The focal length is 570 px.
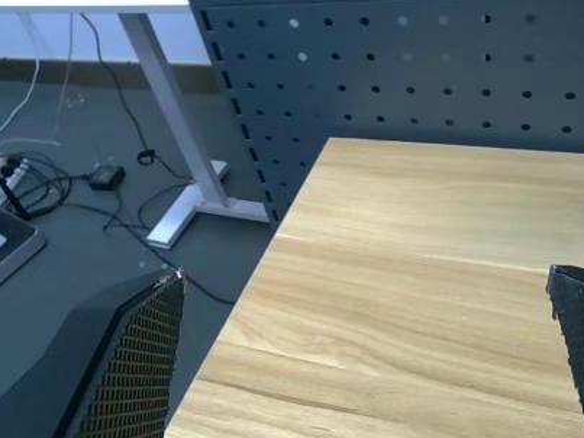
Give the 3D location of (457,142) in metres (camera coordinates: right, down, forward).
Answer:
(0.127, -0.059, 0.433)

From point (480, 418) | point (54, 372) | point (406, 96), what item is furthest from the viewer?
point (406, 96)

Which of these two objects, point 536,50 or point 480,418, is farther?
point 536,50

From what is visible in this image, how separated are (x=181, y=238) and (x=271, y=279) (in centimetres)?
101.2

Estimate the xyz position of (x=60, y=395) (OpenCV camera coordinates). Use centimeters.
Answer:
(-2.6, 2.0, 6.5)

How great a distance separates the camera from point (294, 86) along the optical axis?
467 mm

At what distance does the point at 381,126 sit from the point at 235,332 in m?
0.21

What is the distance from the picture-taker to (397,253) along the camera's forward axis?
1.192 feet

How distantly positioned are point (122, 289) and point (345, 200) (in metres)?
0.33

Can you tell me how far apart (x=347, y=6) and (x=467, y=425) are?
0.28m

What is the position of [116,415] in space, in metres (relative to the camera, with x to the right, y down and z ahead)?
(-0.022, 0.024, 0.072)

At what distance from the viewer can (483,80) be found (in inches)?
15.34

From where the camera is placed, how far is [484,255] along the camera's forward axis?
0.34 meters

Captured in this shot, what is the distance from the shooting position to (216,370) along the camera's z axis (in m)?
0.33

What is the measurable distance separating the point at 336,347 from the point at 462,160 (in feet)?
0.58

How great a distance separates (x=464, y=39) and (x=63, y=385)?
0.36 meters

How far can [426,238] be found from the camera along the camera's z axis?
0.37 m

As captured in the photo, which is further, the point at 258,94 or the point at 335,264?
the point at 258,94

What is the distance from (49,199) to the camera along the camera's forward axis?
5.138 feet

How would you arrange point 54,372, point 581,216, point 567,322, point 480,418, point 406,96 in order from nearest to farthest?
point 54,372
point 567,322
point 480,418
point 581,216
point 406,96

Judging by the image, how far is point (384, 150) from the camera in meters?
0.45

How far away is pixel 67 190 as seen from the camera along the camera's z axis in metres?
1.58

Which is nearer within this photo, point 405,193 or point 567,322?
point 567,322
